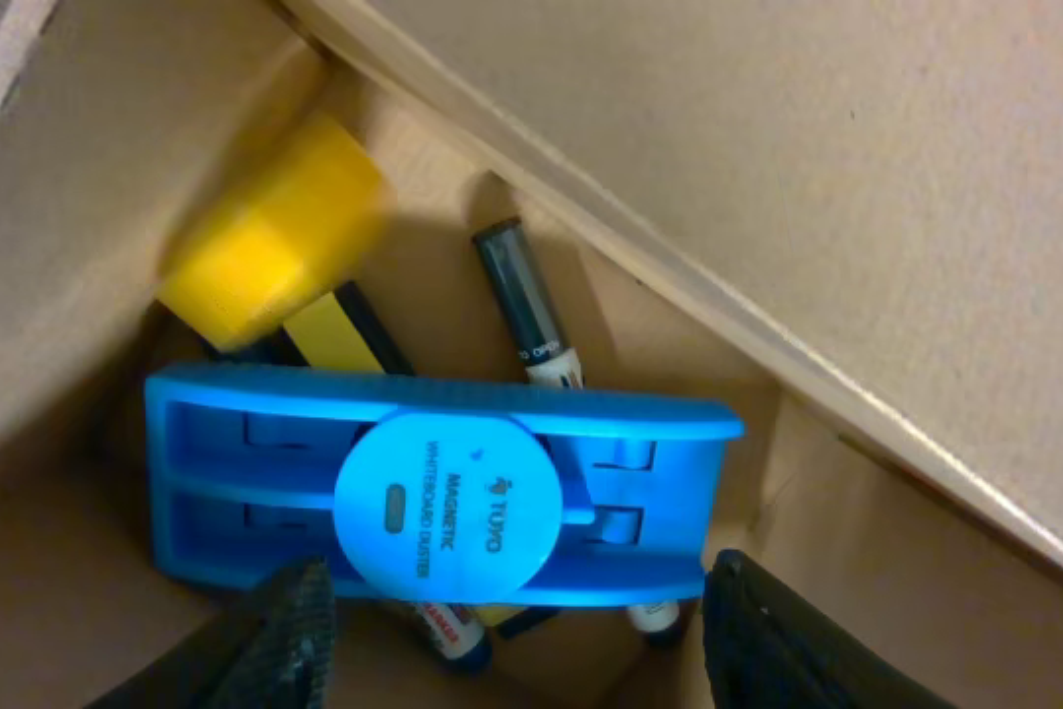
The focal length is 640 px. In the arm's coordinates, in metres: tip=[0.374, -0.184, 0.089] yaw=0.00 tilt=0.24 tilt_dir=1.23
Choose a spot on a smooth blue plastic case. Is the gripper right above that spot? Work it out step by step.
Smooth blue plastic case: pixel (473, 493)
Where the gripper would land: (502, 449)
Gap right in the image ≈ -0.006 m
Gap up in the image ≈ -0.011 m
Image right, in the arm's axes = (cos(yaw), sin(yaw)) = (cos(0.00), sin(0.00)) = (1.000, 0.000)
Image up, in the arm's axes = (-sin(yaw), cos(yaw)) = (0.000, 1.000)
Move = gap right · image right + gap up · image up = -0.006 · (1.000, 0.000) + (-0.011) · (0.000, 1.000) = (-0.006, -0.011) m
New position = tip + move = (0.374, -0.184) + (-0.006, -0.011) = (0.368, -0.195) m
Length of the move = √((-0.006)² + (-0.011)²) = 0.013 m
Lined up (within 0.02 m)? 0.013 < 0.02, so yes
